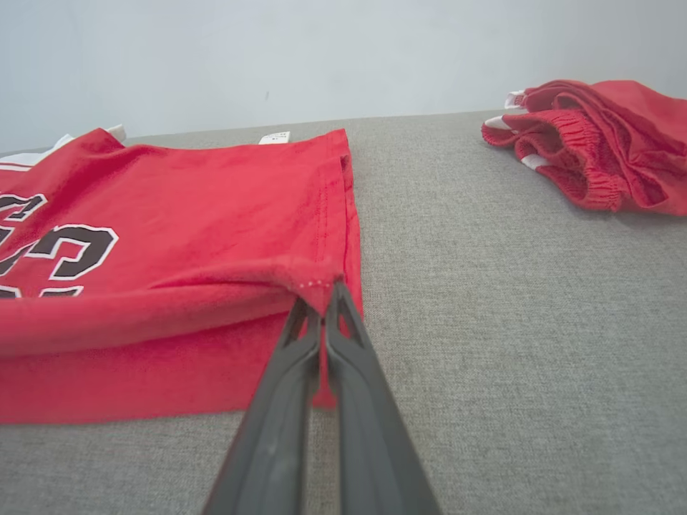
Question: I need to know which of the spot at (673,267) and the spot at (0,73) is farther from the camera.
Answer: the spot at (0,73)

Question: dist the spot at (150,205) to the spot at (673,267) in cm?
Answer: roughly 32.5 centimeters

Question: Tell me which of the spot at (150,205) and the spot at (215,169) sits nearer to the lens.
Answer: the spot at (150,205)

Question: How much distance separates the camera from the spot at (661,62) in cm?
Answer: roughly 52.3 centimeters

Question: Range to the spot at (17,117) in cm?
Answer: roughly 59.5 centimeters

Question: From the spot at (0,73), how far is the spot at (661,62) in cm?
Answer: roughly 103.4 centimeters

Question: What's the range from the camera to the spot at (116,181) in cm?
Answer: roughly 27.6 centimeters

